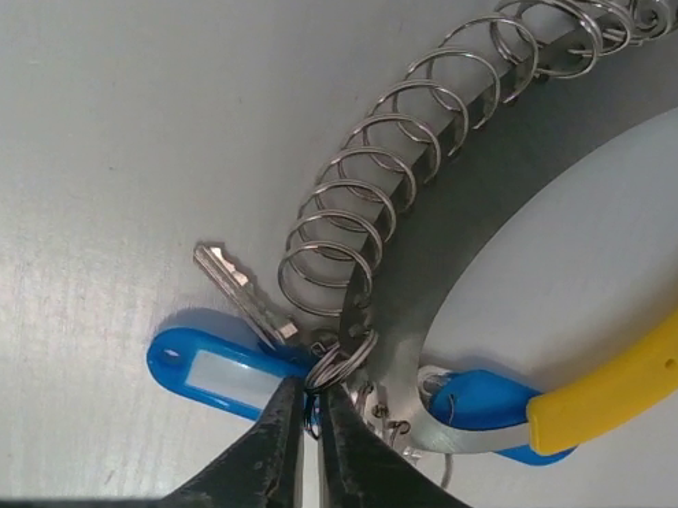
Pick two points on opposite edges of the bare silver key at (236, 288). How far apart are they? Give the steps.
Physical size ≈ 3.4 cm
Opposite edges: (196, 248), (294, 346)
Size in the image = sqrt((294 - 196)^2 + (346 - 248)^2) = 139 px
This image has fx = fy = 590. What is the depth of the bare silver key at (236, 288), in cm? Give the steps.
Distance = focal length * physical size / size in the image = 590 * 3.4 / 139 = 14.4 cm
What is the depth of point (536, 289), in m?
0.15
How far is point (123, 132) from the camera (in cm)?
12.8
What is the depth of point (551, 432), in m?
0.16
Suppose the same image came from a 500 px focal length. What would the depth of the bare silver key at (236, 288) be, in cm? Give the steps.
Distance = focal length * physical size / size in the image = 500 * 3.4 / 139 = 12.2 cm
